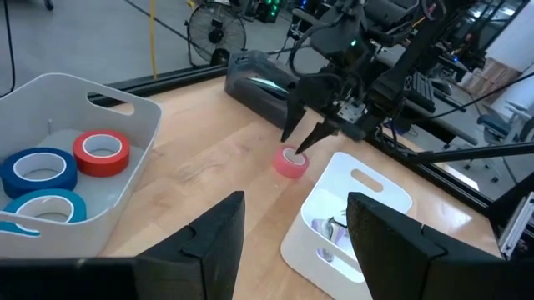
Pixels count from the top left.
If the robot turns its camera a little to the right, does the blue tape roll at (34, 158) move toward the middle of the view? no
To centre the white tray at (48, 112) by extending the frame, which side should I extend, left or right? left
